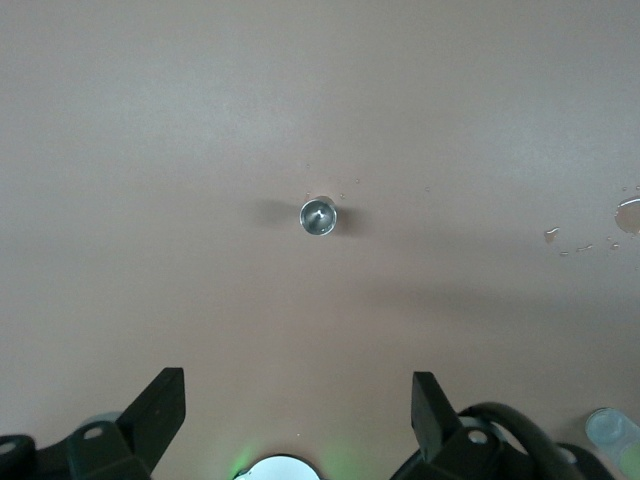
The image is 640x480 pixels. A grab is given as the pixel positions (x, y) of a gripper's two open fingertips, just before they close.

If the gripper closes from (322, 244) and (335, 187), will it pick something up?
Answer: Yes

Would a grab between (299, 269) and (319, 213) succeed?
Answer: No

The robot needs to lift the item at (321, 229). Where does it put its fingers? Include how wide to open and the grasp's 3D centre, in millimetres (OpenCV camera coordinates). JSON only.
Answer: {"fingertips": [[295, 207], [342, 222]], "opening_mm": 69, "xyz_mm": [-6, -41, 541]}

